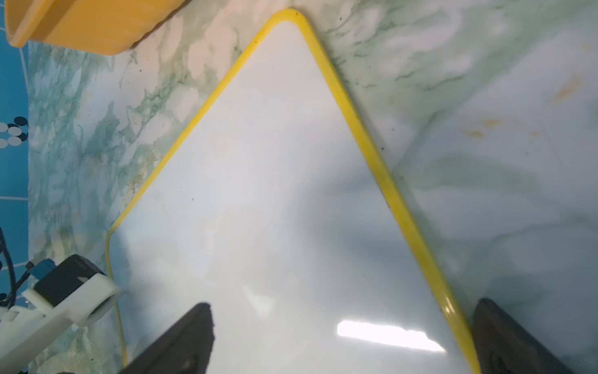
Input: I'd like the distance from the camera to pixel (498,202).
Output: 8.9 cm
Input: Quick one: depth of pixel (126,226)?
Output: 26.9 cm
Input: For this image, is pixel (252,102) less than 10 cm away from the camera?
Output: no
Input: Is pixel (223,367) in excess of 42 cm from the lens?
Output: no
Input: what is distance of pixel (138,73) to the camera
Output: 25.8 cm
